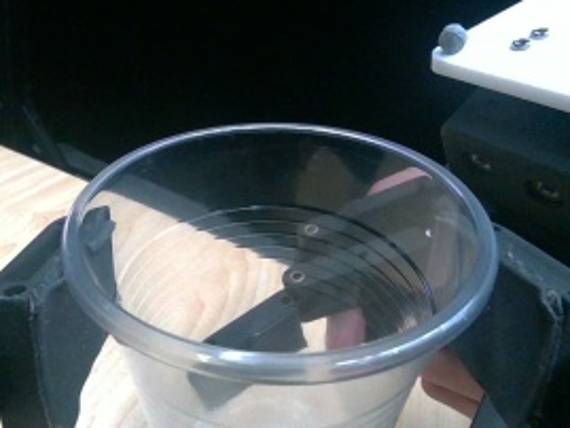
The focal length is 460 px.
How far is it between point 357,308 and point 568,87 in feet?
0.25

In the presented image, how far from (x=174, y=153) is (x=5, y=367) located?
61 mm

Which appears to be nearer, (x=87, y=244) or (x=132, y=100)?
(x=87, y=244)

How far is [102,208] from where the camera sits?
0.09 metres

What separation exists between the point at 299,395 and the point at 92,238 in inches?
1.84

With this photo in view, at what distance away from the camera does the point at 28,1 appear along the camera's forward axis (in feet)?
3.91

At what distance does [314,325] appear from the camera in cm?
13.8

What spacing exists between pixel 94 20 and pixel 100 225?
126.0 cm

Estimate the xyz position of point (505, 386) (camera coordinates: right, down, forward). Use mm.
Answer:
(38, 30, 85)

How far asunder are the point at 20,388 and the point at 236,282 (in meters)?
0.08

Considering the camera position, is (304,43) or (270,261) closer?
(270,261)

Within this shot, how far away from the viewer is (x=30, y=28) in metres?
1.23

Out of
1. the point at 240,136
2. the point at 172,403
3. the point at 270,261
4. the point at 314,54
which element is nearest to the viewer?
the point at 172,403

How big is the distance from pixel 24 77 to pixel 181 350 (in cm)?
148.7

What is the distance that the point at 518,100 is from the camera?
145 millimetres

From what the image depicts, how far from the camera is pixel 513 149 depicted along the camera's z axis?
0.456ft

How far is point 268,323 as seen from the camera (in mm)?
132

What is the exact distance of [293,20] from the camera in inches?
38.27

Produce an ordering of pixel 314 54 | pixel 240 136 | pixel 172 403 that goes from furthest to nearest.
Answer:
pixel 314 54
pixel 240 136
pixel 172 403

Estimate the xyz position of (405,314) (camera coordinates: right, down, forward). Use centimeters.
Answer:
(2.6, 2.2, 10.5)

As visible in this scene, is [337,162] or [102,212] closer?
[102,212]

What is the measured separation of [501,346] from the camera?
8.7 cm

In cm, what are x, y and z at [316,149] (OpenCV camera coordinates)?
(0.8, -1.7, 12.4)
